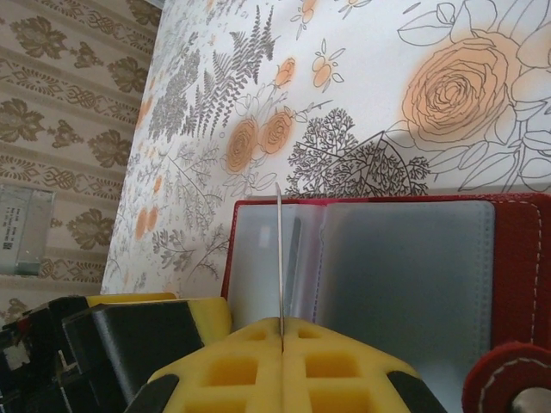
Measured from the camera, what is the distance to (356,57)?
161 millimetres

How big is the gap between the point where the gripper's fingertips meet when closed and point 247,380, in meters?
0.02

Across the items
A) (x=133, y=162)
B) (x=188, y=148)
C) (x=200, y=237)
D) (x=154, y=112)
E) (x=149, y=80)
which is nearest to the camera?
(x=200, y=237)

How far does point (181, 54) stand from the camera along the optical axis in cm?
41.7

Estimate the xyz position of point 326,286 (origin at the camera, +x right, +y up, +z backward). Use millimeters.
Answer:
(18, -29, -122)

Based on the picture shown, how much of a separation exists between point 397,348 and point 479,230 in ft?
0.13

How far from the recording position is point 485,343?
78 mm

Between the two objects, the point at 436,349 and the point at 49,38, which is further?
the point at 49,38

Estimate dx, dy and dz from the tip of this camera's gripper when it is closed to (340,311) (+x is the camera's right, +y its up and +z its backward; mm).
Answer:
(20, -1, -22)

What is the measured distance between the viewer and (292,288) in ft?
0.45

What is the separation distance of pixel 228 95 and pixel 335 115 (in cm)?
13.5

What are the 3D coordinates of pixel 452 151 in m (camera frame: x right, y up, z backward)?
(0.059, 0.018, -0.113)

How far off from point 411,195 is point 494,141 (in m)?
0.03

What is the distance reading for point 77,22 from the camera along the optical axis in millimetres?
558

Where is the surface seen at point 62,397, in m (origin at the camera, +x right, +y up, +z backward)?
(-0.085, -0.075, -0.131)

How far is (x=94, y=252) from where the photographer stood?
21.93 inches

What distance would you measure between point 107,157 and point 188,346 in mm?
524

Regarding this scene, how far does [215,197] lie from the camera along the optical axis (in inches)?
9.81

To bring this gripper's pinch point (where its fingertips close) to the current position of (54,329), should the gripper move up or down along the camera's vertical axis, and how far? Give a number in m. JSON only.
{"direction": "down", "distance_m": 0.030}

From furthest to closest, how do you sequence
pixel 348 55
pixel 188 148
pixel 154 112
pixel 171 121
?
1. pixel 154 112
2. pixel 171 121
3. pixel 188 148
4. pixel 348 55

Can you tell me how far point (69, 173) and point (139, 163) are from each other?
0.17 meters

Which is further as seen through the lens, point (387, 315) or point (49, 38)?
point (49, 38)

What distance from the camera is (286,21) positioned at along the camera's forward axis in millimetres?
222

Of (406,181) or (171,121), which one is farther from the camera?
(171,121)

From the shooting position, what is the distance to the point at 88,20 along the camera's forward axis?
0.57 m

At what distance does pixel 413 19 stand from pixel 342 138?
56 millimetres

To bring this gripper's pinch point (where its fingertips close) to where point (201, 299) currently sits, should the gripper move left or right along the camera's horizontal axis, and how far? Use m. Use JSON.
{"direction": "left", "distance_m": 0.037}
